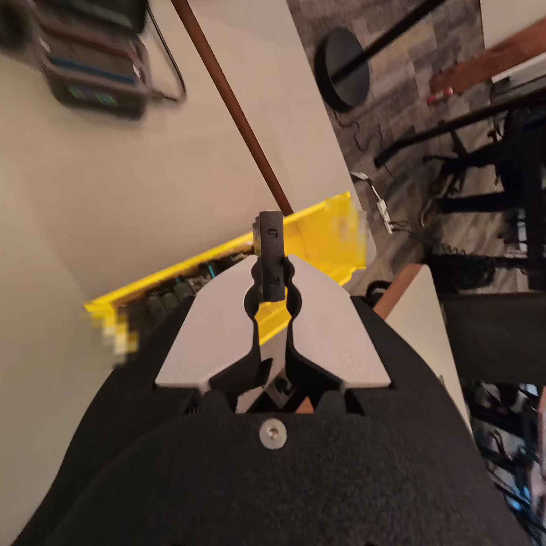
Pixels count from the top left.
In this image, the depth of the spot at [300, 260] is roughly 0.119 m.
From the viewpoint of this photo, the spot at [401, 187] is 1.751 m away.
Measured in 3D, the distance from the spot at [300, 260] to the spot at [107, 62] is 0.233 m.
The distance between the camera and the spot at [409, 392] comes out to 0.061 m.
